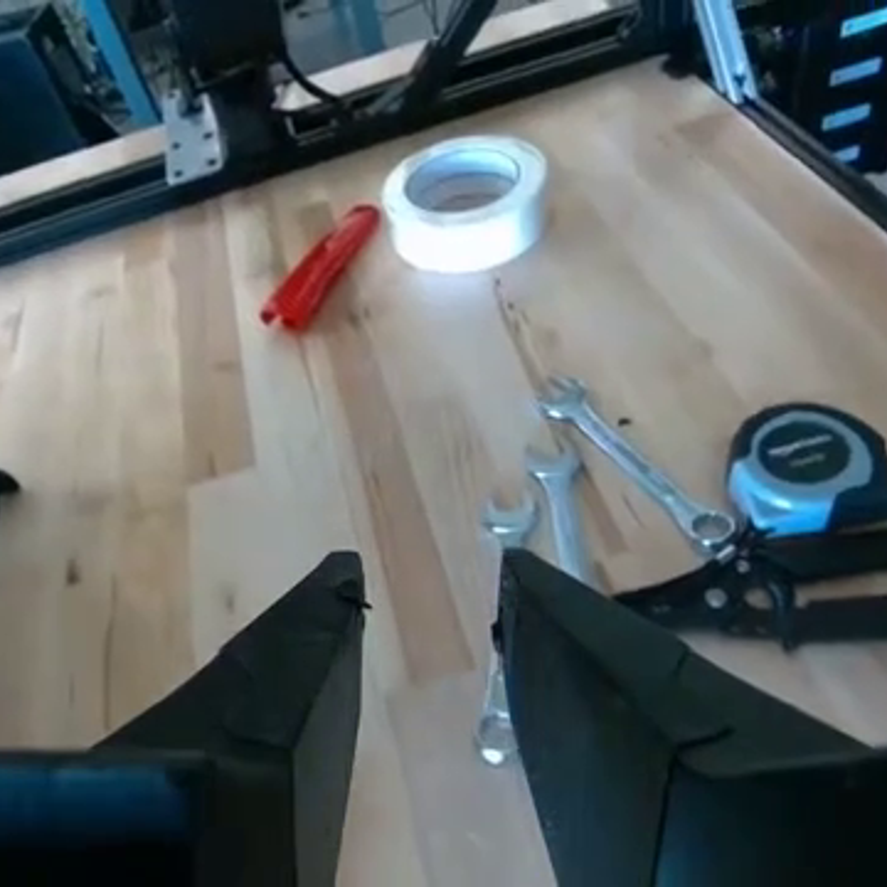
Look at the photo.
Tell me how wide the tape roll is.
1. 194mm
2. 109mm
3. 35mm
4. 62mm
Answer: 2.
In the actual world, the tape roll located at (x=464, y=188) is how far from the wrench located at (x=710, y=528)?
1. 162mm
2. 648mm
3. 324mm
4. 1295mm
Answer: 3.
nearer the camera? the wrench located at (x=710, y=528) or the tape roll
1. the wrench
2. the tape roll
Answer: 1.
